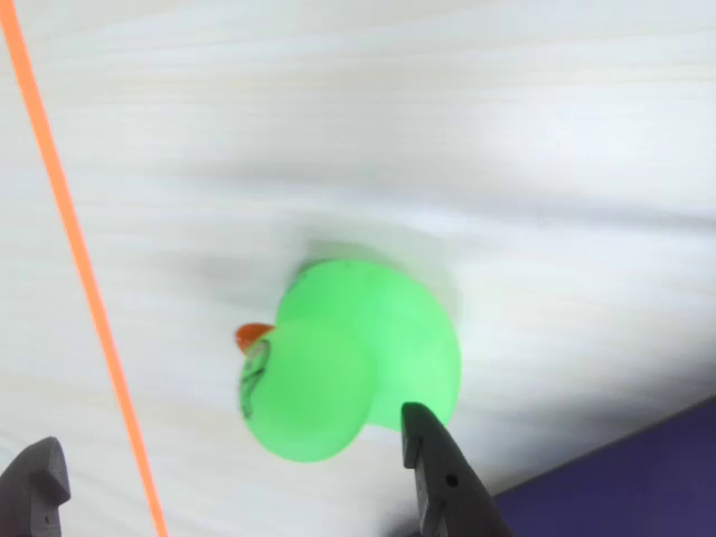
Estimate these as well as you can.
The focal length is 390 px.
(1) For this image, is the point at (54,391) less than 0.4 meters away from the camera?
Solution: Yes
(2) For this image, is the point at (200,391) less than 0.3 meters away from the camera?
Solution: Yes
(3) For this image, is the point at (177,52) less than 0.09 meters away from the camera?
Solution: No
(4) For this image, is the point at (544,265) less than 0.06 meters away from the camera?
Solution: No
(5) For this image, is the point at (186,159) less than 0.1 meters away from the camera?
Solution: No
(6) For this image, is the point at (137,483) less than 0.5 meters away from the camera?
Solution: Yes
